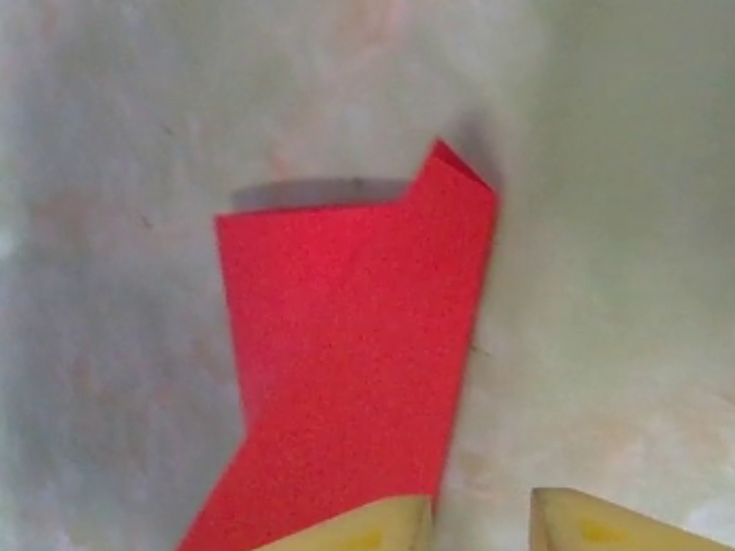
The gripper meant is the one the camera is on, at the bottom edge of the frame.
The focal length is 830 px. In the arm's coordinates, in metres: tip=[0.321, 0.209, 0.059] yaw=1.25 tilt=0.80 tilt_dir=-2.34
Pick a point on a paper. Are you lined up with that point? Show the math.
Paper: at (351, 357)
Spot straight below the gripper: (680, 418)
Gap right in the image ≈ -0.073 m
Gap up in the image ≈ -0.003 m
Image right, in the arm's axes = (cos(yaw), sin(yaw)) = (cos(1.25), sin(1.25)) = (0.315, 0.949)
Image up, in the arm's axes = (-sin(yaw), cos(yaw)) = (-0.949, 0.315)
Move = gap right × image right + gap up × image up = -0.073 × (0.315, 0.949) + (-0.003) × (-0.949, 0.315) = (-0.020, -0.070) m
Goal = tip + move = (0.321, 0.209) + (-0.020, -0.070) = (0.301, 0.139) m
Distance to move = √((-0.020)² + (-0.070)²) = 0.073 m
Lined up (within 0.02 m)? 0.073 ≥ 0.02, so no
